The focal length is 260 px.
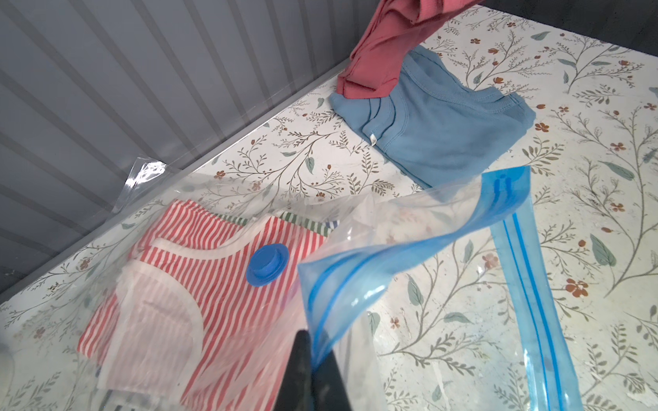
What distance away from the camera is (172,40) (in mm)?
343

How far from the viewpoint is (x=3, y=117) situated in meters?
0.285

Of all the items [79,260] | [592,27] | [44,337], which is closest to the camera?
[44,337]

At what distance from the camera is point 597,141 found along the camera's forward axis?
1.165 feet

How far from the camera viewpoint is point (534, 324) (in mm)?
272

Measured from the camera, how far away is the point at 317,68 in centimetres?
52.2

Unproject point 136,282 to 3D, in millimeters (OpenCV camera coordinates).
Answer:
(-239, 88, 312)

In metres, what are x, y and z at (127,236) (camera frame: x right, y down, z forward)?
(-0.313, 0.045, 0.390)

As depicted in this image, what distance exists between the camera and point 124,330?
29.0cm

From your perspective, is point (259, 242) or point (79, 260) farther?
point (79, 260)

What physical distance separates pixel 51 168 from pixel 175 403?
347 mm

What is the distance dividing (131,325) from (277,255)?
0.183 m

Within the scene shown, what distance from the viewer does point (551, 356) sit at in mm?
258

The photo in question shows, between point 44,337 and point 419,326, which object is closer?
point 419,326

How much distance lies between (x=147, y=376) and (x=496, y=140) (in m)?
0.480

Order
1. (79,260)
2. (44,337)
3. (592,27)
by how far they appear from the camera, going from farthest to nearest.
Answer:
(592,27), (79,260), (44,337)

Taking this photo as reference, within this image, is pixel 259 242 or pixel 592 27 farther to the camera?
pixel 592 27

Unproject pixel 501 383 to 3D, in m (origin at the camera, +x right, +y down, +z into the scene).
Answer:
(0.153, 0.148, 0.255)

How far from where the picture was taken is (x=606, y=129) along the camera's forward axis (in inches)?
14.23

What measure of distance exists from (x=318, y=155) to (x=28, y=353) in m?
0.464

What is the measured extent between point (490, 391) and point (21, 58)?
581mm

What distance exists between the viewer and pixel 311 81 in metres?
0.532

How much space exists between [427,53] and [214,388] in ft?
1.776
